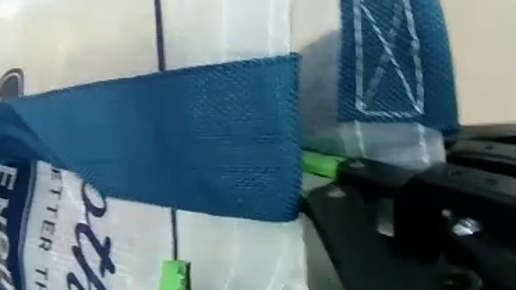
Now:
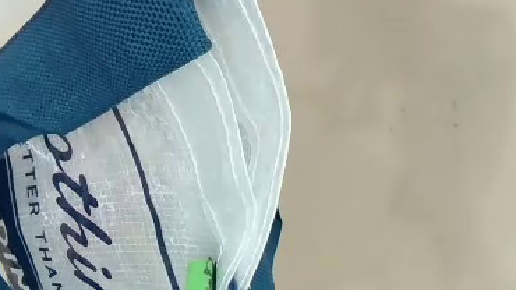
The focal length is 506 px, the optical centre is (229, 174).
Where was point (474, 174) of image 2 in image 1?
hidden
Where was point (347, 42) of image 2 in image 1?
hidden
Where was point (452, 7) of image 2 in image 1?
[463, 95]
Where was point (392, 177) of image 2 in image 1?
hidden
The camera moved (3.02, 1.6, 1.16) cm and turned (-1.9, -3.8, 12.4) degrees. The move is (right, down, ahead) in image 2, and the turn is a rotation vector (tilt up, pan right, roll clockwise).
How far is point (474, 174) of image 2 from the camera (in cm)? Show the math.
In image 1: hidden, so can't triangulate
Depth by eye ≈ 53.2 cm
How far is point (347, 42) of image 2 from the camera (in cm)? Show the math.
In image 1: hidden, so can't triangulate
Depth by eye ≈ 44.4 cm
